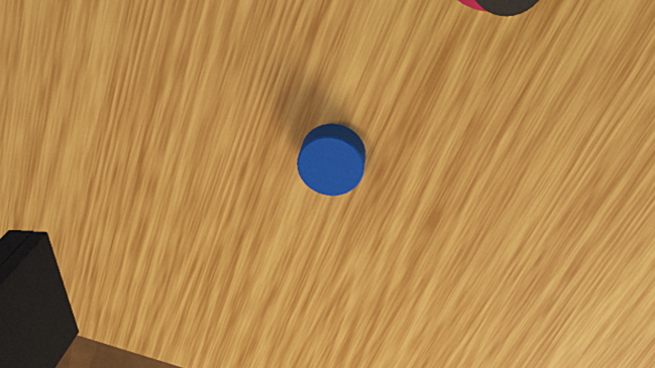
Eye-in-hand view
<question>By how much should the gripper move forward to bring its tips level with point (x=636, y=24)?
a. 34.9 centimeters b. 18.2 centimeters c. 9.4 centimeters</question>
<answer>a</answer>
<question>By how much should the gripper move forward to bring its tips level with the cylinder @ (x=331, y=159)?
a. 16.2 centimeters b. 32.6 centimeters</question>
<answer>b</answer>
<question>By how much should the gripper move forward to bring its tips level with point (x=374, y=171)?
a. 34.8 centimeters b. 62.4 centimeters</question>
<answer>a</answer>
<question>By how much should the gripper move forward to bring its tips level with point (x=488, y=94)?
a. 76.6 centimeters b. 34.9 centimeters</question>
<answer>b</answer>
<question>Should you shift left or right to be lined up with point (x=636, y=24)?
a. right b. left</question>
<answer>a</answer>
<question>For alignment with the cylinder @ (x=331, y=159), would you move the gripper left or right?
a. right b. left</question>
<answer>b</answer>
